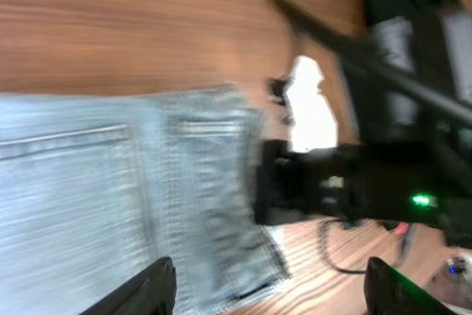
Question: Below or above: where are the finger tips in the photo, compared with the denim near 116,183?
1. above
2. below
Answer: 2

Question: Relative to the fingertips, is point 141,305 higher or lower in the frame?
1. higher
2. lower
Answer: 2

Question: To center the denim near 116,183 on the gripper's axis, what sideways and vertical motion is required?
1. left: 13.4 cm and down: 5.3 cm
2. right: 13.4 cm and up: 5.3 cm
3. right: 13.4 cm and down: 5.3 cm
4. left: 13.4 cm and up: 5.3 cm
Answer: 1

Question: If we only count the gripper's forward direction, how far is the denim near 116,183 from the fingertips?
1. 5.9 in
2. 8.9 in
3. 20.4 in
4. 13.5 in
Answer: 1

